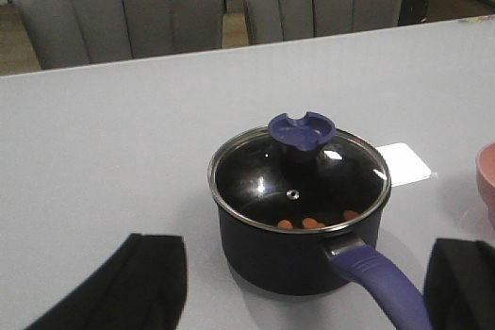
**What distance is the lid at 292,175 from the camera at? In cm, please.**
41.5

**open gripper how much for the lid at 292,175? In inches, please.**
4.0

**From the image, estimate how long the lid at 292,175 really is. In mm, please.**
165

